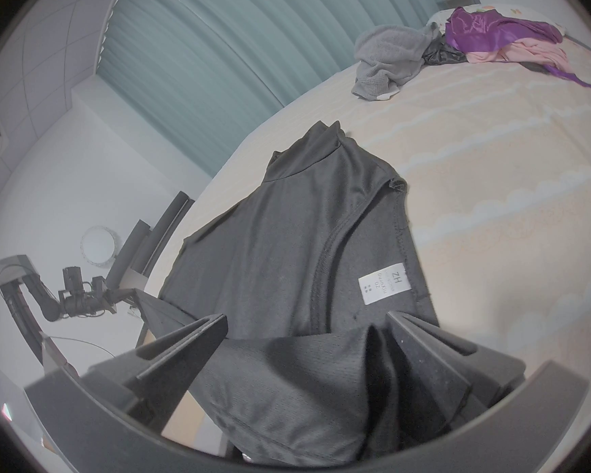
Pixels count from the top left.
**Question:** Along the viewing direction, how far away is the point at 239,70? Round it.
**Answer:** 44 inches

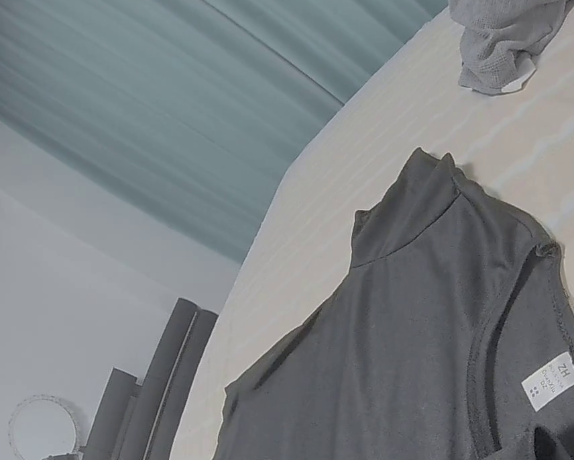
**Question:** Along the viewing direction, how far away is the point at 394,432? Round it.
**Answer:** 8 inches

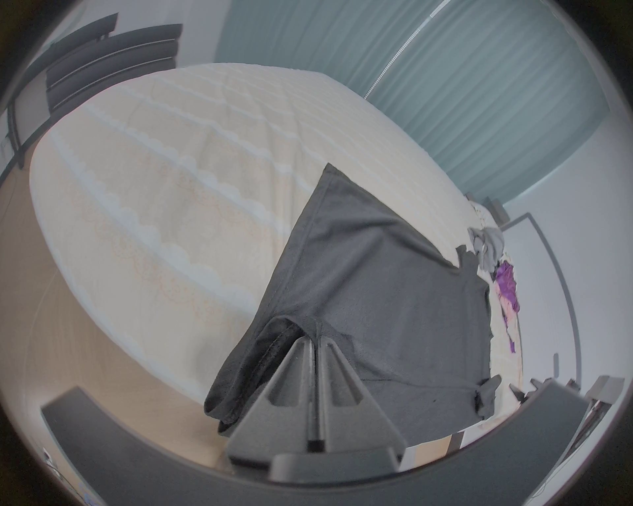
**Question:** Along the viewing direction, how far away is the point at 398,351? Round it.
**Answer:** 6 inches

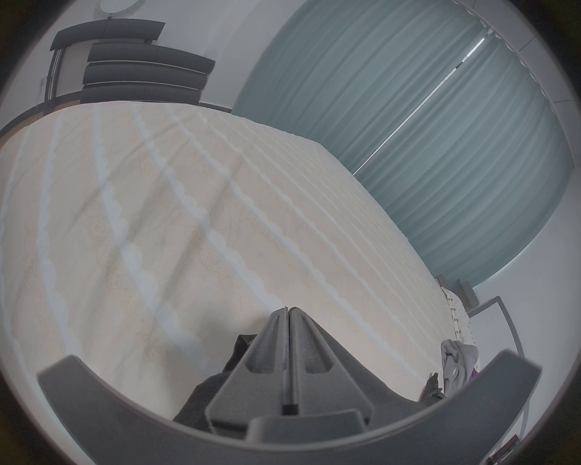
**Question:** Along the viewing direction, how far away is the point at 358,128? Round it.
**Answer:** 43 inches

